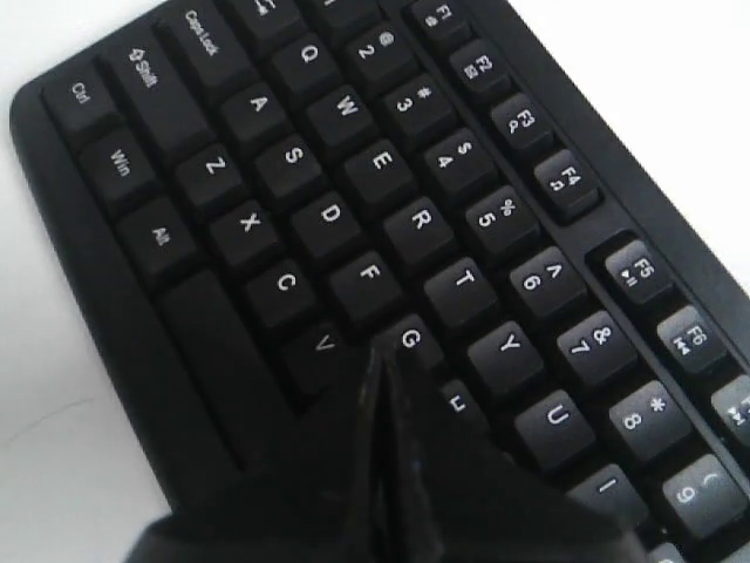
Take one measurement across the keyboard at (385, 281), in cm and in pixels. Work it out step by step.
Real size ≈ 16.9 cm
Opposite edges: (70, 281), (733, 281)
Size in pixels = 733 - 70 = 663 px
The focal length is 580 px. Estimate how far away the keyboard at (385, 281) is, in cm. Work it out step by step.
Distance = focal length × real size / size in pixels = 580 × 16.9 / 663 = 14.8 cm
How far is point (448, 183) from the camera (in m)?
0.148
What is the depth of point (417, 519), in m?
0.058
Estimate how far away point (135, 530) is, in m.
0.153
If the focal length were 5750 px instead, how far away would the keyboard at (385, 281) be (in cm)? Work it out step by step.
Distance = focal length × real size / size in pixels = 5750 × 16.9 / 663 = 146.6 cm
